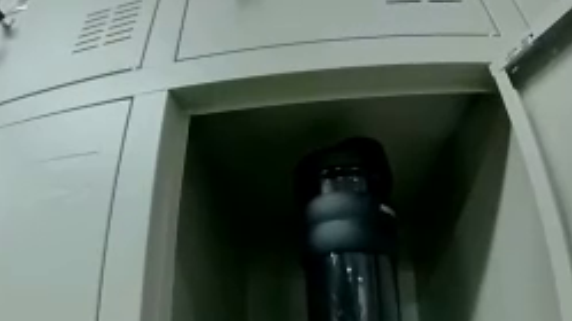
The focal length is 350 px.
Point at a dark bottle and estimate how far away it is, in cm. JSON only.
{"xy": [352, 260], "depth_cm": 27.6}
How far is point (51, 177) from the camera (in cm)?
24.5
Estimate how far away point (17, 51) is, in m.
0.323
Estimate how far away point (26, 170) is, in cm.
25.3
